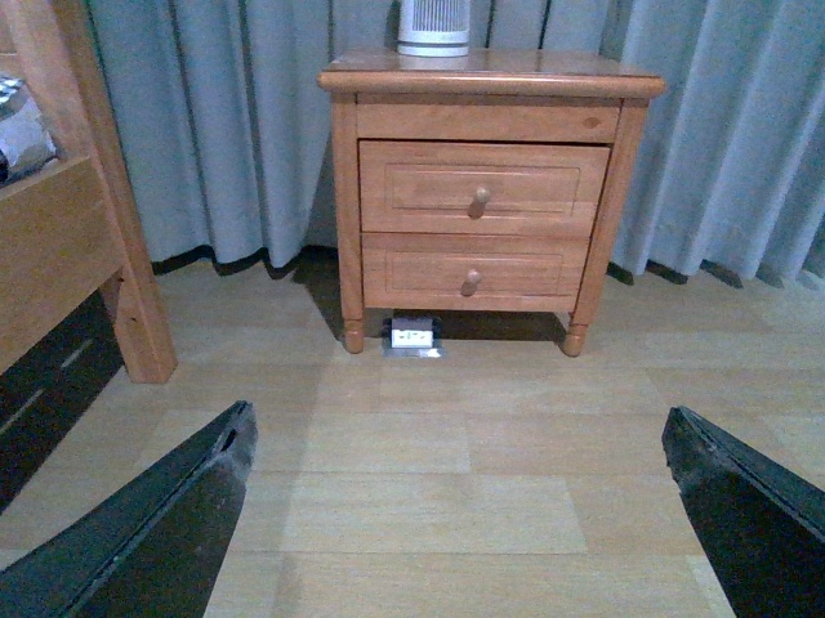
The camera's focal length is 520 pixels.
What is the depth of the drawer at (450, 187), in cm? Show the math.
True size ≈ 36.6 cm
Edges: (361, 185), (599, 192)
Size in pixels = √((599 − 361)² + (192 − 185)²) = 238 px
Distance = focal length × true size ÷ size in pixels = 520 × 36.6 ÷ 238 = 80.0 cm
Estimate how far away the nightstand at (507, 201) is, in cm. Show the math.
True size ≈ 43.8 cm
Edges: (337, 199), (622, 204)
Size in pixels = √((622 − 337)² + (204 − 199)²) = 285 px
Distance = focal length × true size ÷ size in pixels = 520 × 43.8 ÷ 285 = 79.9 cm
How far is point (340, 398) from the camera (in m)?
0.878
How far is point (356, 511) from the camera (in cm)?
68.3
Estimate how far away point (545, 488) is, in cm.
72.1
